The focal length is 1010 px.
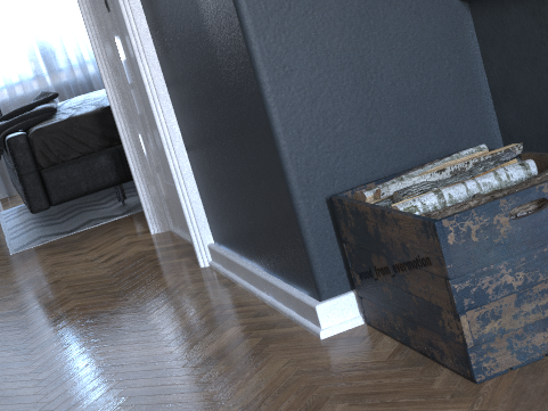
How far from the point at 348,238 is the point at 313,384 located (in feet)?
1.22

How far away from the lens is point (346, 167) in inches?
95.7

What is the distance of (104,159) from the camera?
16.8 feet

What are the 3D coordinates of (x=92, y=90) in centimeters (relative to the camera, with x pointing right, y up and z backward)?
(-140, 89, -776)

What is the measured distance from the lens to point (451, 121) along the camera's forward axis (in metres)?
2.50

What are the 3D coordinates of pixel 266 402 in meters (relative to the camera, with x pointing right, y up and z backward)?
(-0.02, -0.41, -2.13)

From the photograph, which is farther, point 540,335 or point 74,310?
point 74,310

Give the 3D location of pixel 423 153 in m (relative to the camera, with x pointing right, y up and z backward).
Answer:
(0.36, 0.13, -2.49)

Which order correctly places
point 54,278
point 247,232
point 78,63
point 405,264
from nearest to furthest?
point 405,264 → point 247,232 → point 54,278 → point 78,63

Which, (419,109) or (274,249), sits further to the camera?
(274,249)

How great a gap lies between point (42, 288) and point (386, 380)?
2.20 metres

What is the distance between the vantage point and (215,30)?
8.39 feet

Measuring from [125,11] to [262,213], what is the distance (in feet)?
3.39

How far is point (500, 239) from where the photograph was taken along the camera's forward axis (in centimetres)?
190

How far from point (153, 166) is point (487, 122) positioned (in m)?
2.05

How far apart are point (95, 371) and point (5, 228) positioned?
3531 millimetres

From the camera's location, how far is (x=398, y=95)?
8.04 feet

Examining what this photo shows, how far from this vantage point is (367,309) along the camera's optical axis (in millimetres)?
2388

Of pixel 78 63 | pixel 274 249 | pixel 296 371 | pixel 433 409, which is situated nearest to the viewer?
pixel 433 409

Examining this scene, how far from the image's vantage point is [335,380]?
214cm

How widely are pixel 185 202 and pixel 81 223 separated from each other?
197 cm

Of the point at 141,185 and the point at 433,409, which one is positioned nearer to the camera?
the point at 433,409

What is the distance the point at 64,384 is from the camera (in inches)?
104
